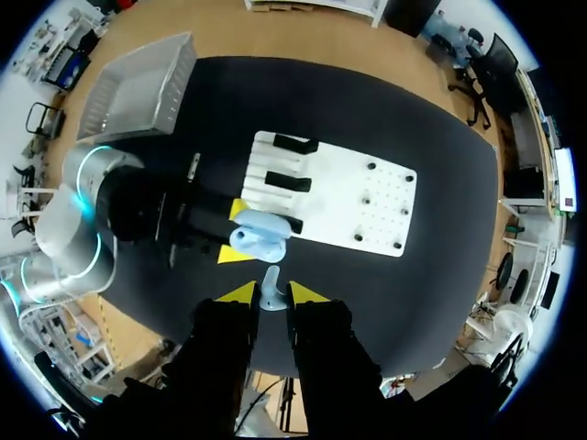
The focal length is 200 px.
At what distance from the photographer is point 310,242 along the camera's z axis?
0.31 metres

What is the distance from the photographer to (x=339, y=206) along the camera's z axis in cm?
30.1

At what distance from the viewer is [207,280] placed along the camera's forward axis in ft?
1.07

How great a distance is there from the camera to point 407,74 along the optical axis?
928mm

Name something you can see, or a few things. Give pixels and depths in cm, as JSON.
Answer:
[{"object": "small pale earbud", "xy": [271, 289], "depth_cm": 10.3}, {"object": "open case", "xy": [261, 234], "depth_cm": 16.4}]

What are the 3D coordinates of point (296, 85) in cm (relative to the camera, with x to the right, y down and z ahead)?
(2.9, -23.7, 30.1)

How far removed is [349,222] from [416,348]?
0.40 m

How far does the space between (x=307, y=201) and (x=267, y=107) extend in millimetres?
180

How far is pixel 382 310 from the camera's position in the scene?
309mm

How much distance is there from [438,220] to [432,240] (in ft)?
0.14

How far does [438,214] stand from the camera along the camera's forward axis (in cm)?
29.3

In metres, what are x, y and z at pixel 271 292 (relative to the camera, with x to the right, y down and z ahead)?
(-0.006, 0.043, 0.101)

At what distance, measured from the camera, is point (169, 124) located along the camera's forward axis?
297 mm

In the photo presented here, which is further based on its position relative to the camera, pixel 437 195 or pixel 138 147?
pixel 138 147

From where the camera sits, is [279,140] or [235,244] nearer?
[235,244]

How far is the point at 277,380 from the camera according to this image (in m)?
0.54

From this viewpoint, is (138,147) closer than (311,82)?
No

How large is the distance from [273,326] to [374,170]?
0.34 metres
